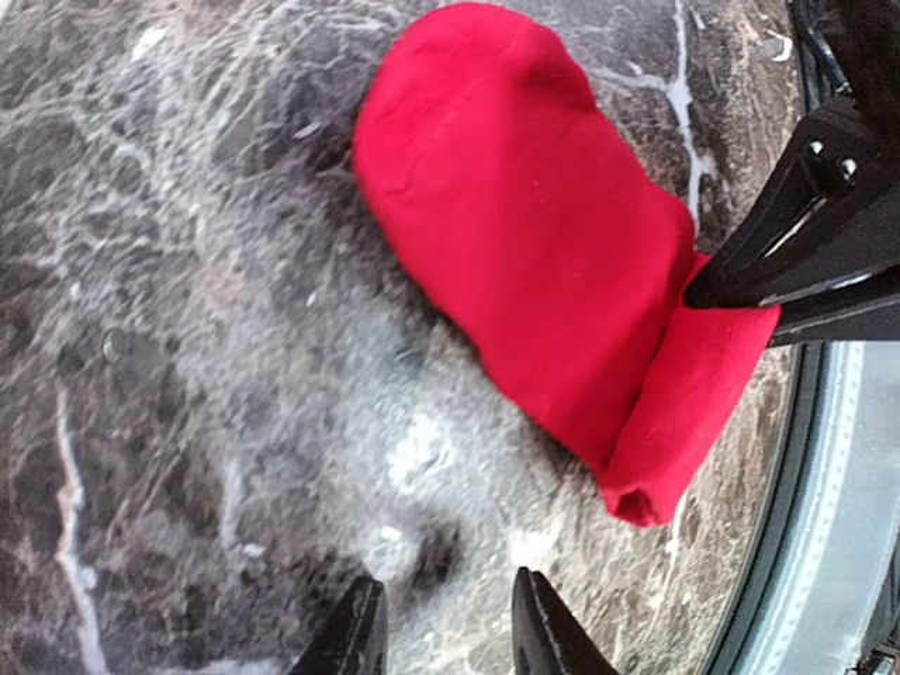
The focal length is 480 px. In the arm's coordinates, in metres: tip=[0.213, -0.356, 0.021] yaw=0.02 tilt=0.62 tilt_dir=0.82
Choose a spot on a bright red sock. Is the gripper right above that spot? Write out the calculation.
Bright red sock: pixel (535, 239)
Spot straight below the gripper: (425, 569)
Error right in the image ≈ 0.024 m
Error up in the image ≈ 0.074 m
Image right, in the arm's axes = (cos(yaw), sin(yaw)) = (cos(0.02), sin(0.02)) = (1.000, 0.020)
Image up, in the arm's axes = (-sin(yaw), cos(yaw)) = (-0.020, 1.000)
Move = error right * image right + error up * image up = 0.024 * (1.000, 0.020) + 0.074 * (-0.020, 1.000) = (0.023, 0.074) m
New position = tip + move = (0.213, -0.356) + (0.023, 0.074) = (0.236, -0.282) m
Length of the move = sqrt(0.023^2 + 0.074^2) = 0.077 m
Lined up (within 0.02 m)? 0.077 >= 0.02, so no
